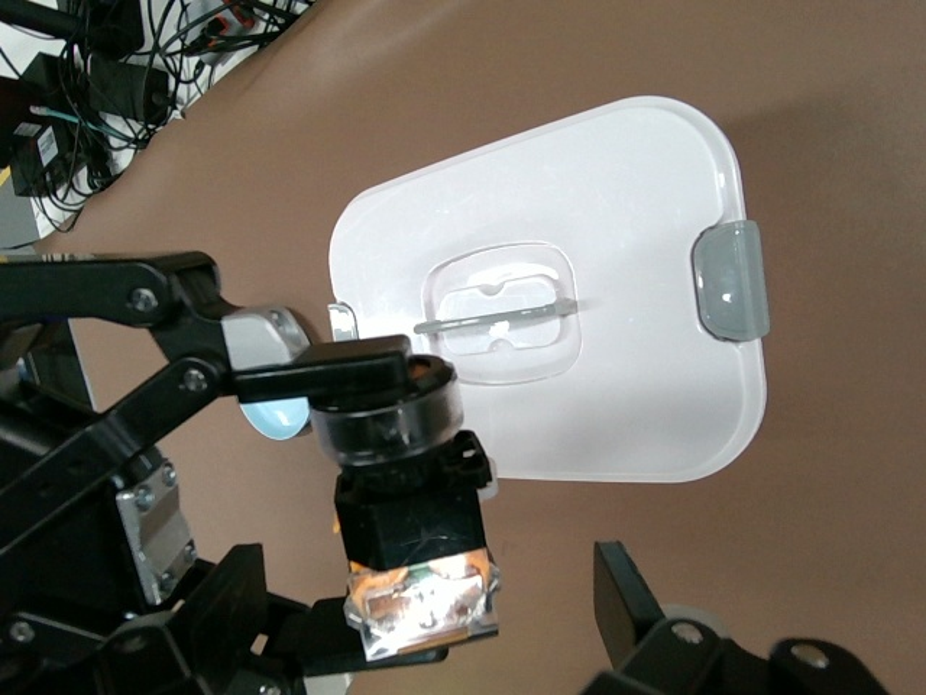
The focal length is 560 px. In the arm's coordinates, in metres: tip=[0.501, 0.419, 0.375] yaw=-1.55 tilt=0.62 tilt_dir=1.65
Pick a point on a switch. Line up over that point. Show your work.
Switch: at (408, 500)
Where the gripper would land: (473, 523)
Offset right in the image ≈ -0.017 m
Offset up in the image ≈ 0.009 m
Image right, in the arm's axes = (cos(yaw), sin(yaw)) = (cos(-1.55), sin(-1.55)) = (0.021, -1.000)
Image up, in the arm's axes = (-sin(yaw), cos(yaw)) = (1.000, 0.021)
Move = offset right × image right + offset up × image up = -0.017 × (0.021, -1.000) + 0.009 × (1.000, 0.021) = (0.009, 0.017) m
New position = tip + move = (0.501, 0.419) + (0.009, 0.017) = (0.510, 0.436) m
Distance to move = √(0.009² + 0.017²) = 0.019 m
Already lined up (within 0.02 m)? 0.019 < 0.02, so yes
